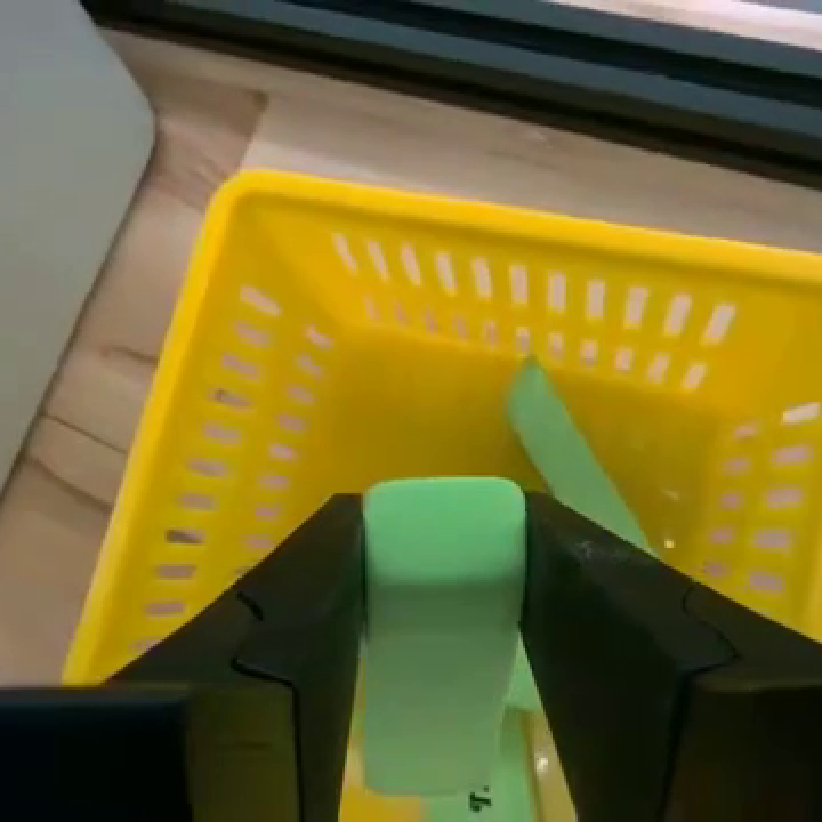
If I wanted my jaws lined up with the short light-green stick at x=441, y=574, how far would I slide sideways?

left by 3 mm

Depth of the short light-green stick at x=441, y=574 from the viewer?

94 mm

